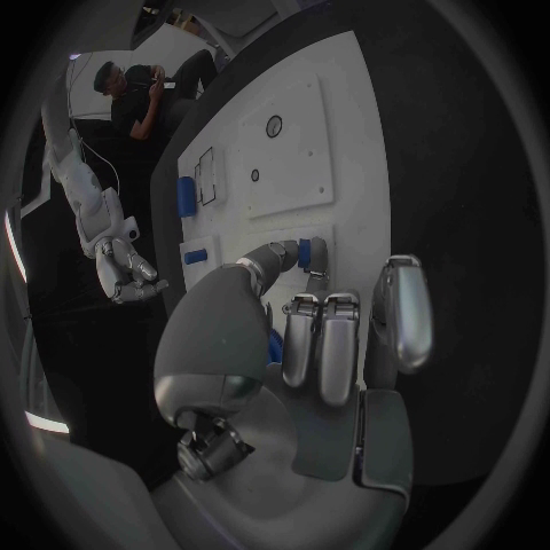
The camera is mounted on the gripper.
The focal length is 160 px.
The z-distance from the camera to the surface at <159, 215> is 412 millimetres.
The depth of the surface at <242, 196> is 185 millimetres.
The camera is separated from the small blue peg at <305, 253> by 123 millimetres.
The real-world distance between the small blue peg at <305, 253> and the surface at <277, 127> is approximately 111 millimetres.
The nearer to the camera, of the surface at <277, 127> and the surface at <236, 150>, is the surface at <277, 127>.
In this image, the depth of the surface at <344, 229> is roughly 126 millimetres.
